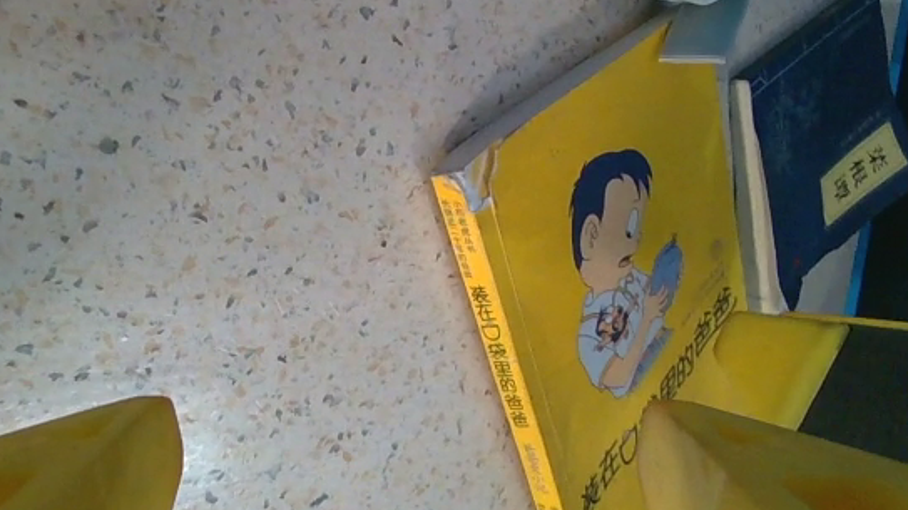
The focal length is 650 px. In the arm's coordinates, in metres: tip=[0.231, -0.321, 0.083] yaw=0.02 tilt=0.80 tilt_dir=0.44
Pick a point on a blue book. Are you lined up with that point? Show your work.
Blue book: pixel (833, 147)
Going straight down, the gripper lands at: (191, 311)
Offset right in the picture ≈ 0.375 m
Offset up in the picture ≈ 0.011 m
Picture right, in the arm's axes = (cos(yaw), sin(yaw)) = (cos(0.02), sin(0.02)) = (1.000, 0.020)
Picture up, in the arm's axes = (-sin(yaw), cos(yaw)) = (-0.020, 1.000)
Move = offset right × picture right + offset up × picture up = 0.375 × (1.000, 0.020) + 0.011 × (-0.020, 1.000) = (0.375, 0.018) m
Target = tip + move = (0.231, -0.321) + (0.375, 0.018) = (0.606, -0.303) m
Distance to move = √(0.375² + 0.018²) = 0.375 m
Lined up (within 0.02 m)? 0.375 ≥ 0.02, so no
